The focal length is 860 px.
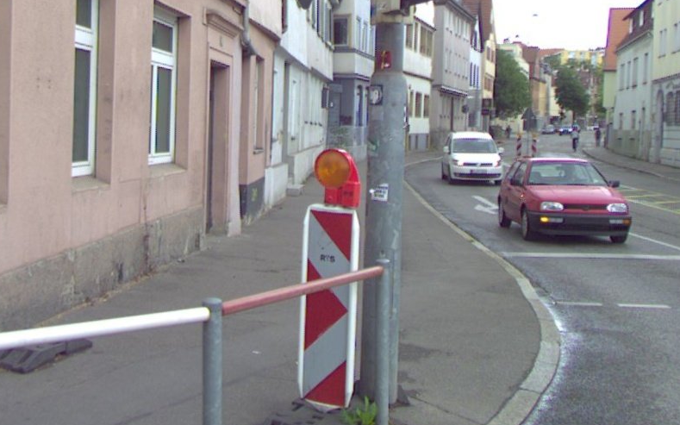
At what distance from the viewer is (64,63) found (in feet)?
21.6

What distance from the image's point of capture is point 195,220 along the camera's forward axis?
11083mm

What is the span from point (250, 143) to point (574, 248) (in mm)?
5580

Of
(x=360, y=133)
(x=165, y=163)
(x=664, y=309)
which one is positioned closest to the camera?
(x=664, y=309)

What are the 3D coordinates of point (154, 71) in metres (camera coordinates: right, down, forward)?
(-2.15, -1.58, 9.65)

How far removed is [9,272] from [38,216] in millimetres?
590

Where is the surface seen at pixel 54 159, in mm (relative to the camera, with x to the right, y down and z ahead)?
(-2259, -391, 6520)

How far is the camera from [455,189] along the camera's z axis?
2757 cm

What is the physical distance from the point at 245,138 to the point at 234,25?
3.05 meters

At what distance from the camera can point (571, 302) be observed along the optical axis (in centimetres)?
948

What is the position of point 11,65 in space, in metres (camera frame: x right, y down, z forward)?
(-2.31, -0.99, 5.70)

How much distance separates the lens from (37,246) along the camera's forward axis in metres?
6.30

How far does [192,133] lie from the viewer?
35.4 feet

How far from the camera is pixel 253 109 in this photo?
1589 cm

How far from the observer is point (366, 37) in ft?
136

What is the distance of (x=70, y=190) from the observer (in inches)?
270

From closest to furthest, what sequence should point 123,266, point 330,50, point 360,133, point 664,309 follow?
1. point 123,266
2. point 664,309
3. point 330,50
4. point 360,133

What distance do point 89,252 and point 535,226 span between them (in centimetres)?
985

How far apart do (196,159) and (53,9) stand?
4803 mm

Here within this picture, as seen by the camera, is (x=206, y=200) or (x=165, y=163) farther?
(x=206, y=200)

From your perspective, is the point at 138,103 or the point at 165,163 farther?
the point at 165,163

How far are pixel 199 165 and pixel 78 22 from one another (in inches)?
161

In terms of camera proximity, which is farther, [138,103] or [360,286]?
[360,286]
